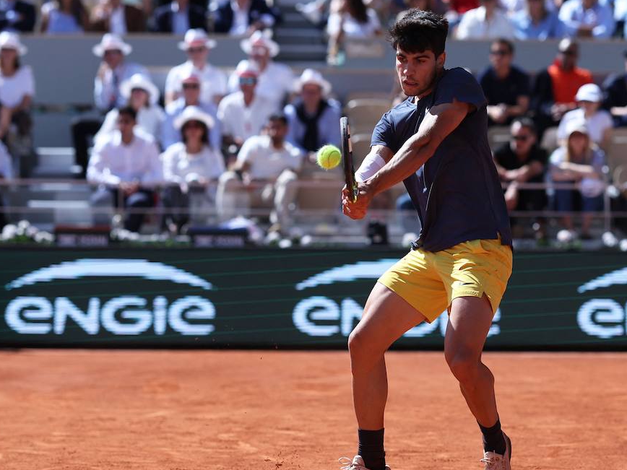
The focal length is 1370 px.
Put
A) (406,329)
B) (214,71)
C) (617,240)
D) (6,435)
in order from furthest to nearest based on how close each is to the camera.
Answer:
(214,71) > (617,240) > (6,435) > (406,329)

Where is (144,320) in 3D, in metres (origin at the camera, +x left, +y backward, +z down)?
(1.68, -13.67, 0.85)

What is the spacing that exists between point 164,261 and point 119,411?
162 inches

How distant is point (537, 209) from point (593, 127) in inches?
80.4

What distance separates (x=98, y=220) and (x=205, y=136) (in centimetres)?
168

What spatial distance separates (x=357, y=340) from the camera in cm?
615

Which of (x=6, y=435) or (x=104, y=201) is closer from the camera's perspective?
(x=6, y=435)

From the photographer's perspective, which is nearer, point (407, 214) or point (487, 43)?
point (407, 214)

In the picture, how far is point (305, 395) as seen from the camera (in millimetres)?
10421

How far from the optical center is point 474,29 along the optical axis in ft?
57.2

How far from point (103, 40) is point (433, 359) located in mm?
6110

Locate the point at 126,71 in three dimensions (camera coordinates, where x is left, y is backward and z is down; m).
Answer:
(2.21, -16.27, -1.93)

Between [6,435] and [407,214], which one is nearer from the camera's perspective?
[6,435]

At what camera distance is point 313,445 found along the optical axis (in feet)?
26.6

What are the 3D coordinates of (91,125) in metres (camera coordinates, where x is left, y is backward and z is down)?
(2.57, -15.97, -1.27)

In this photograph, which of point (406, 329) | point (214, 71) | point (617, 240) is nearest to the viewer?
point (406, 329)

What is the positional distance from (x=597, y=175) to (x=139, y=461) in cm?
757

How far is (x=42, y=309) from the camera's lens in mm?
13731

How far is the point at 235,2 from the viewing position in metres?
17.9

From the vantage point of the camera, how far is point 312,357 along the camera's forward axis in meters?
13.1

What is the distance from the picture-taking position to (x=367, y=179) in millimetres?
5880

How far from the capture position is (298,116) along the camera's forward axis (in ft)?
50.3

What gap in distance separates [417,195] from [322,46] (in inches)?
501
